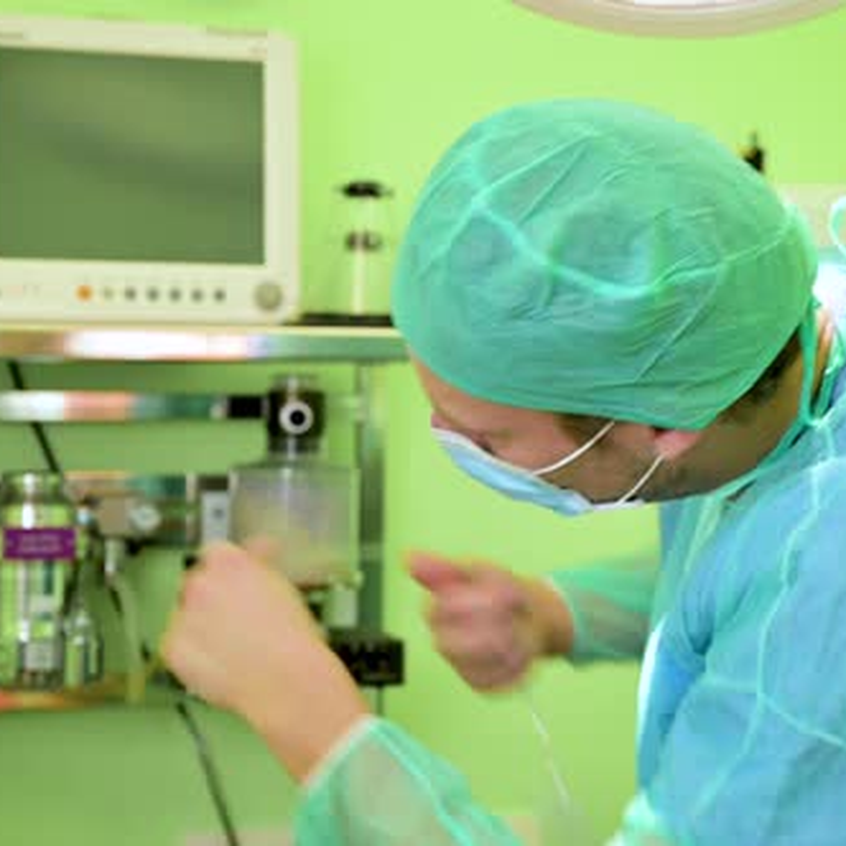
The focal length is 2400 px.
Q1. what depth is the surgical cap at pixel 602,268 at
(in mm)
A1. 1451

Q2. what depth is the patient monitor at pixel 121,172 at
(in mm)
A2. 2059

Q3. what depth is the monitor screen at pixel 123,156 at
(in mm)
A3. 2057

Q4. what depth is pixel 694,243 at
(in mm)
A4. 1458

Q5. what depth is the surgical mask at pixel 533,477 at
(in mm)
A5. 1534

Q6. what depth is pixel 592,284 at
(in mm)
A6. 1448

